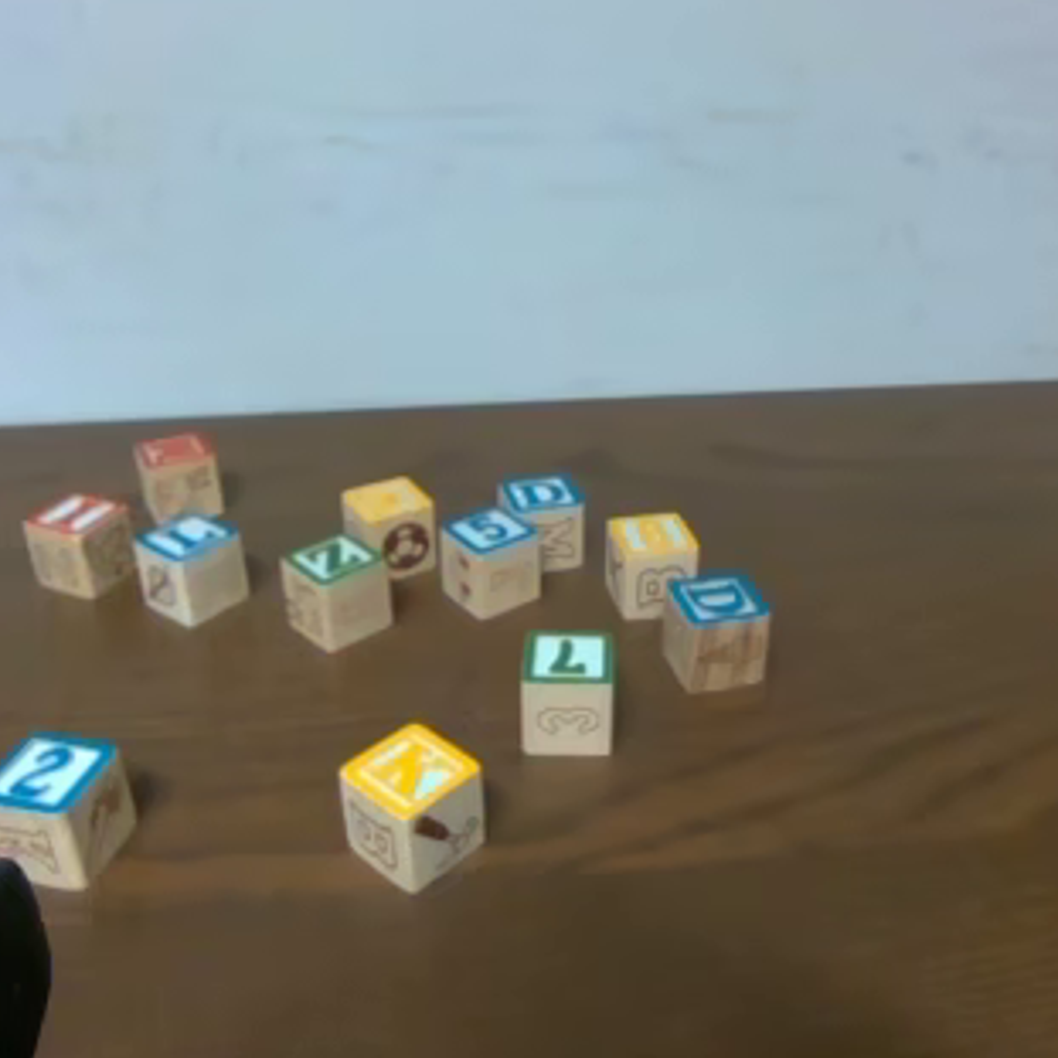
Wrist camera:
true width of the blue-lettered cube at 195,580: 4 centimeters
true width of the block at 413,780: 5 centimeters
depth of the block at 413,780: 31 centimeters
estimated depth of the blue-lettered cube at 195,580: 42 centimeters
